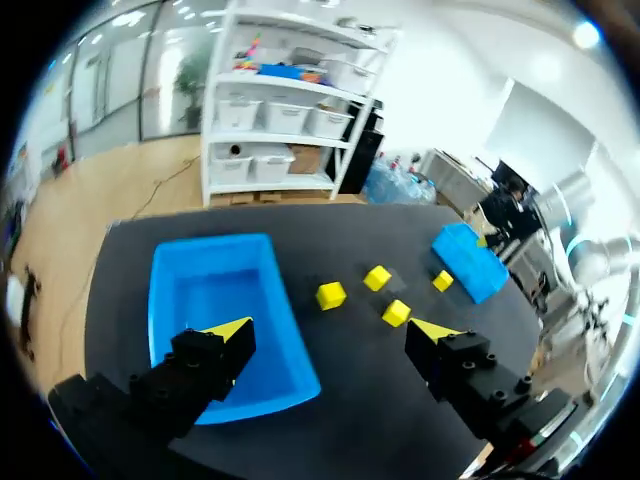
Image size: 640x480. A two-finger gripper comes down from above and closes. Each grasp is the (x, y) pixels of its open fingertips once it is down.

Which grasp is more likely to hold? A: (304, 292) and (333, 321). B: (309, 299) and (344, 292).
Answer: B

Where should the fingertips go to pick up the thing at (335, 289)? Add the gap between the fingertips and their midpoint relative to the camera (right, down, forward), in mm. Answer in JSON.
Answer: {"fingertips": [[314, 285], [342, 312]], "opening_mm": 64, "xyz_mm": [-2, 87, 331]}

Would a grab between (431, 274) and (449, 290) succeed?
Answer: Yes

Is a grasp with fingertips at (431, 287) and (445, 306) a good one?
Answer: No

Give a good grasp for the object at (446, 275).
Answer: [[434, 274], [447, 291]]

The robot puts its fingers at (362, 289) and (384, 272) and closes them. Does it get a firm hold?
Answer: Yes

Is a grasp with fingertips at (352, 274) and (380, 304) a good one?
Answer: No

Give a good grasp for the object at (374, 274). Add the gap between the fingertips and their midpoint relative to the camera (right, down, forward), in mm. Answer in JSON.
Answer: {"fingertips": [[354, 277], [394, 285]], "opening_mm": 85, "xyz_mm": [85, 70, 386]}

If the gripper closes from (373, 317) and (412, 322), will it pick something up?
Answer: Yes

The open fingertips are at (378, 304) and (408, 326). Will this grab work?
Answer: Yes

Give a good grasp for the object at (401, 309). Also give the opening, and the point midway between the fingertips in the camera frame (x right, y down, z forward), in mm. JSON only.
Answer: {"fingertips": [[380, 307], [405, 324]], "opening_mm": 56, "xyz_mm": [111, 124, 341]}

